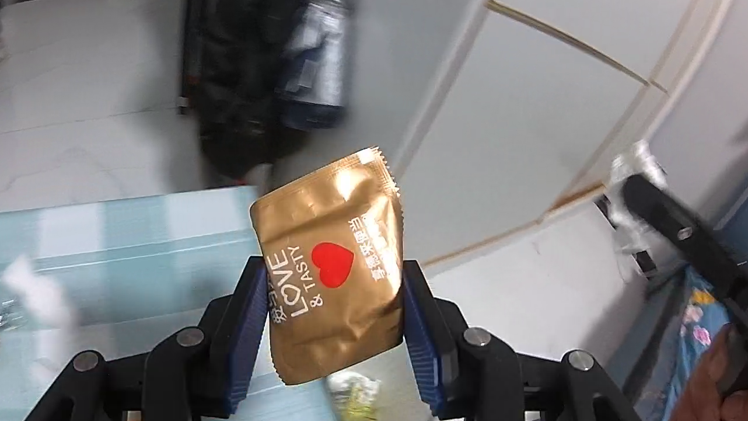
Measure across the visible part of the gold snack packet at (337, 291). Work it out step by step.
Actual span ≈ 6.4 cm
Endpoints: (320, 169), (348, 365)
Apparent span = √((348 − 320)² + (365 − 169)²) = 198 px
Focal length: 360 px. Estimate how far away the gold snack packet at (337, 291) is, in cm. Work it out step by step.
Distance = focal length × actual span / apparent span = 360 × 6.4 / 198 = 11.6 cm
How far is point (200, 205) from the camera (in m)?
0.35
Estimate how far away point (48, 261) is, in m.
0.26
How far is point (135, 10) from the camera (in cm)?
152.5
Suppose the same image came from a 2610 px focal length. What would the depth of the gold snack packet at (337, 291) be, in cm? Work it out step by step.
Distance = focal length × actual span / apparent span = 2610 × 6.4 / 198 = 84.4 cm
